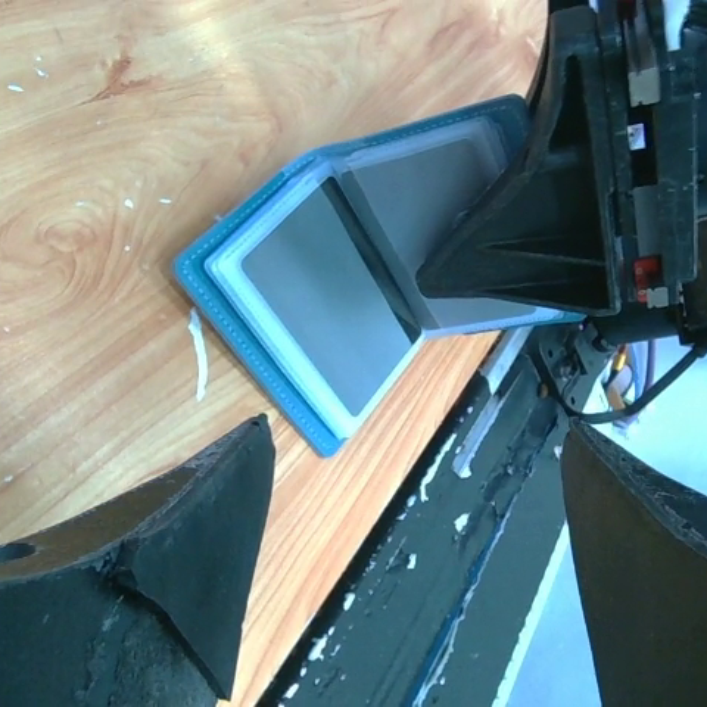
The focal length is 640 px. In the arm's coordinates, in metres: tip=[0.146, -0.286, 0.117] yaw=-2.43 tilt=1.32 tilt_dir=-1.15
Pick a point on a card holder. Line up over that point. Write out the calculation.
Card holder: at (295, 276)
Going straight down, the gripper lands at: (181, 470)
Offset right in the image ~ 0.021 m
Offset up in the image ~ 0.072 m
Image right, in the arm's axes = (cos(yaw), sin(yaw)) = (cos(-2.43), sin(-2.43)) = (-0.757, -0.653)
Image up, in the arm's axes = (-sin(yaw), cos(yaw)) = (0.653, -0.757)
Move = offset right * image right + offset up * image up = 0.021 * (-0.757, -0.653) + 0.072 * (0.653, -0.757) = (0.031, -0.068) m
Goal = tip + move = (0.146, -0.286) + (0.031, -0.068) = (0.177, -0.354) m
Distance to move = sqrt(0.031**2 + (-0.068)**2) = 0.075 m
Lined up before moving (within 0.02 m)? 0.075 >= 0.02, so no
